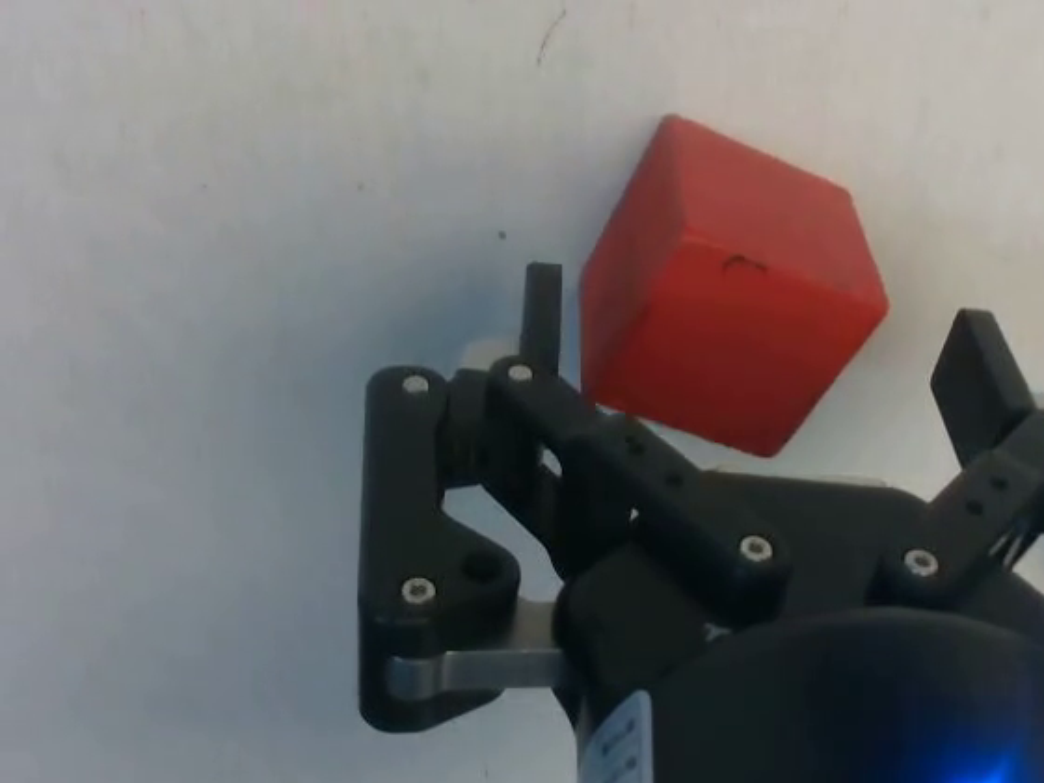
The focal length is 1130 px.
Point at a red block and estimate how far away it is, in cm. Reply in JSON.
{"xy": [730, 285], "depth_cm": 23.0}
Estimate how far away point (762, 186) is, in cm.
25.2
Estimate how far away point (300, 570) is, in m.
0.36
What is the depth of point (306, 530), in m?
0.35
